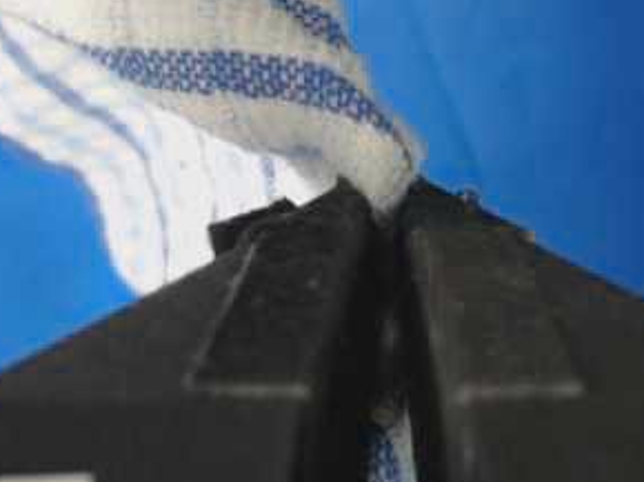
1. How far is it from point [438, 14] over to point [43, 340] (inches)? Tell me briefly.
distance from point [438, 14] to point [43, 340] is roughly 10.0in
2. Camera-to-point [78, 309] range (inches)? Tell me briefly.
Point [78, 309] appears at a camera distance of 24.5in.
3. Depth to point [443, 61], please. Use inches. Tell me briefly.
The estimated depth of point [443, 61] from the camera is 27.5in.
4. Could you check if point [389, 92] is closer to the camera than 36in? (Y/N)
Y.
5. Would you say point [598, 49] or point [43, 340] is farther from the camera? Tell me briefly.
Of the two, point [598, 49] and point [43, 340], the farther is point [598, 49].
